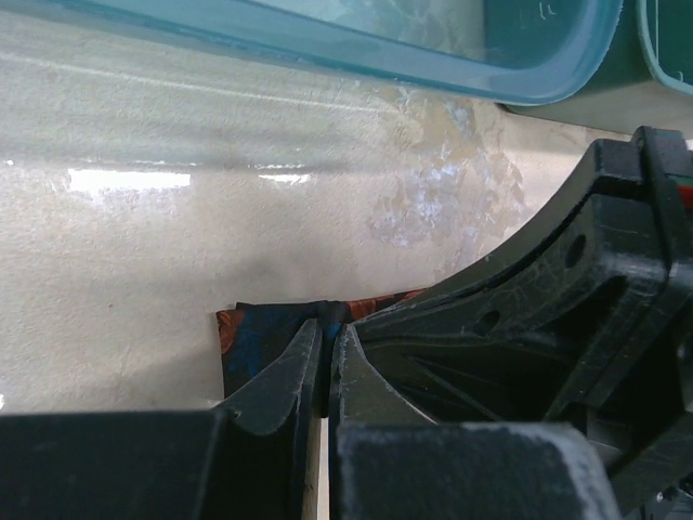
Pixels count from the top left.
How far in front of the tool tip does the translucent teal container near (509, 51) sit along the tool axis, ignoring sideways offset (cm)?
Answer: 15.8
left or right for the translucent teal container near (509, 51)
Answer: right
